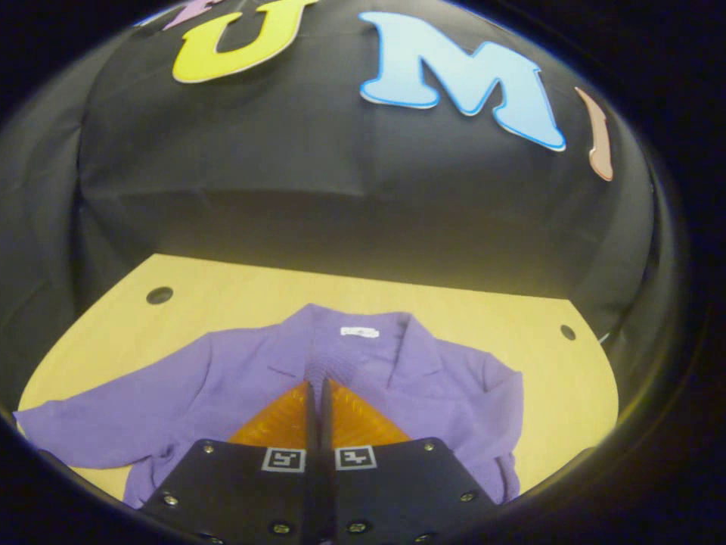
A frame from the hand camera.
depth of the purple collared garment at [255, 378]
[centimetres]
about 21.2 centimetres
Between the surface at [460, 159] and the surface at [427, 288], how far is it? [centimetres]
about 27.1 centimetres
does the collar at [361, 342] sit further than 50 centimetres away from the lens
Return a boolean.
false
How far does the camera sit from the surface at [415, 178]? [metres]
about 0.338 metres
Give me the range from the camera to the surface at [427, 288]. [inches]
about 18.0 inches
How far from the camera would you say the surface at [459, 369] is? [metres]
about 0.276 metres
